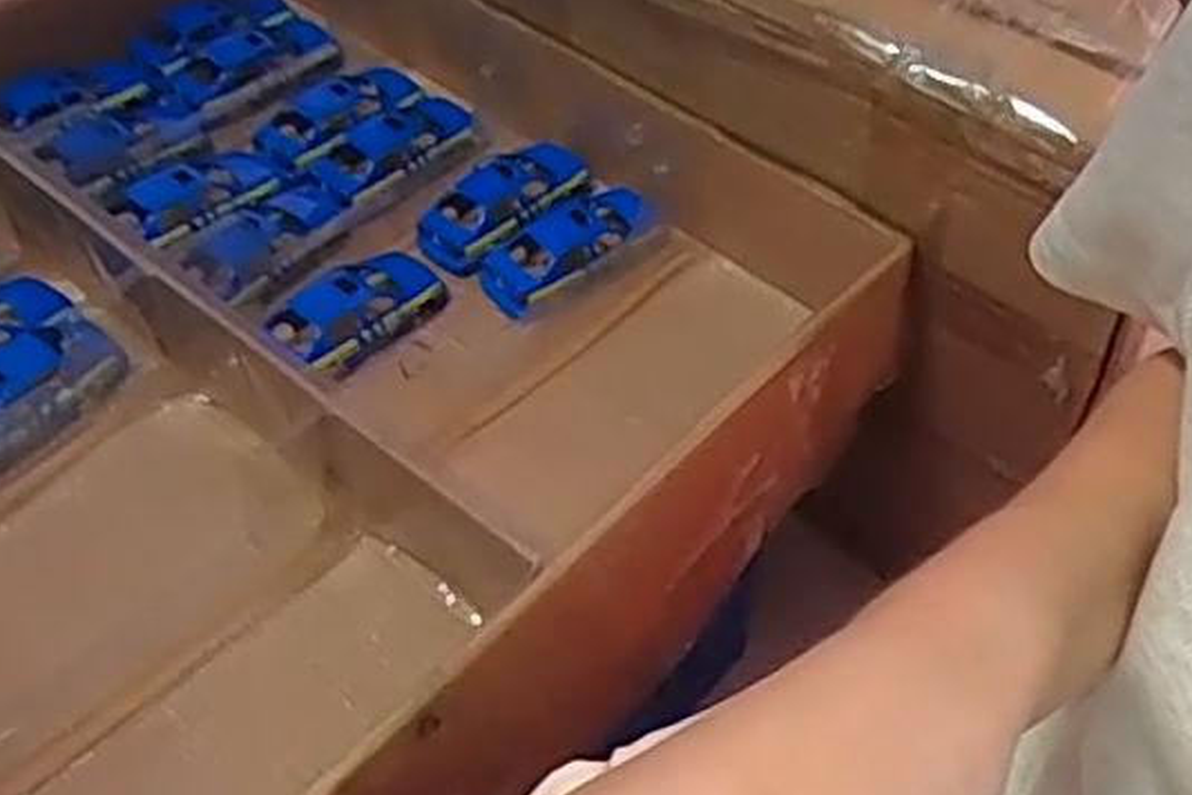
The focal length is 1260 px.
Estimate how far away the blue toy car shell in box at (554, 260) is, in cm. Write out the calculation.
Endpoints: (488, 297), (637, 193)
Physical size ≈ 11.8 cm
Size in the image = √((637 - 488)² + (297 - 193)²) = 182 px
Distance = focal length × physical size / size in the image = 1260 × 11.8 / 182 = 81.7 cm
